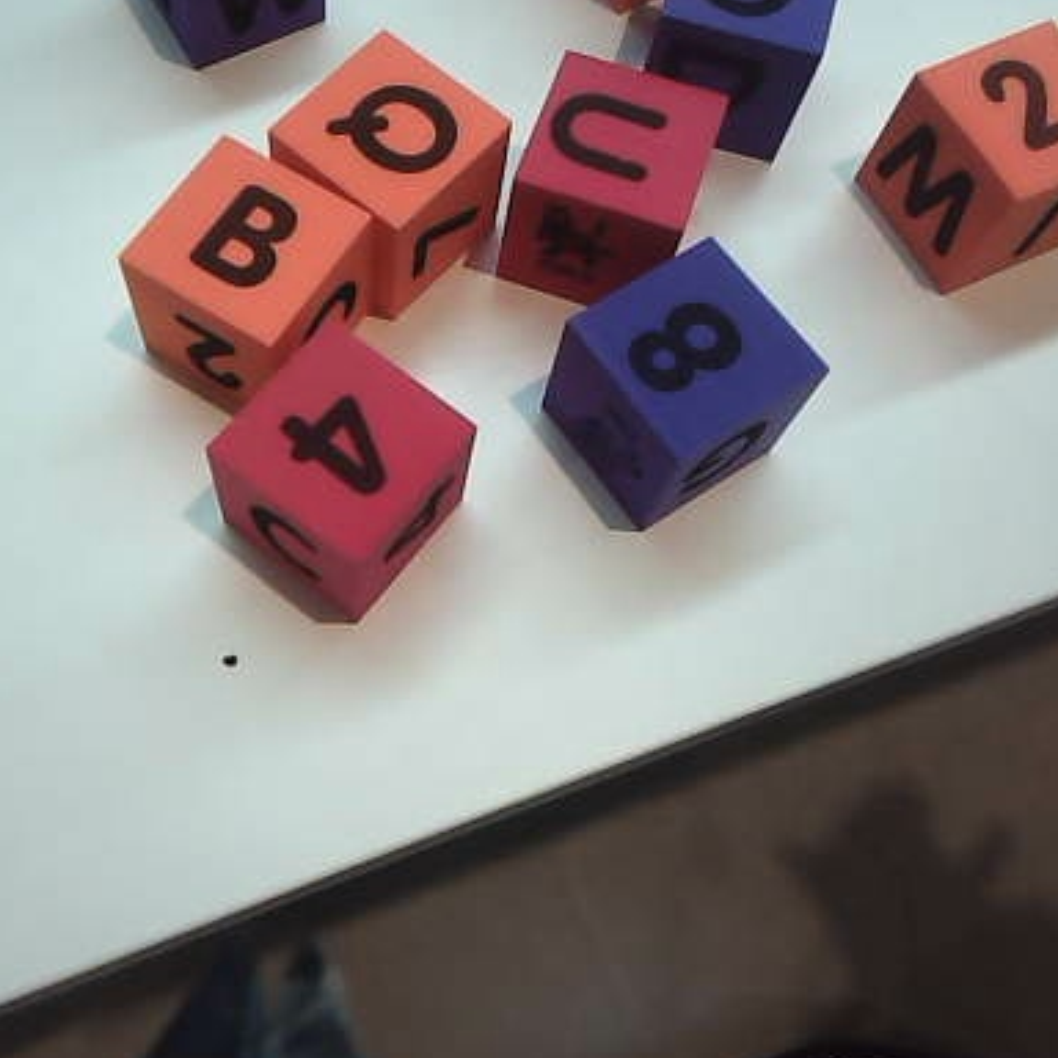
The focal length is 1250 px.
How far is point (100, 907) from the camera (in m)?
0.321
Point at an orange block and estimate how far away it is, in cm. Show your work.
Location: (387, 133)
Edges: (322, 80), (470, 248)
Apparent size = √((470 - 322)² + (248 - 80)²) = 224 px
Real size ≈ 6.7 cm
Distance = focal length × real size / apparent size = 1250 × 6.7 / 224 = 37.4 cm
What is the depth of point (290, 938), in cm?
102.2
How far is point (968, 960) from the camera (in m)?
1.027
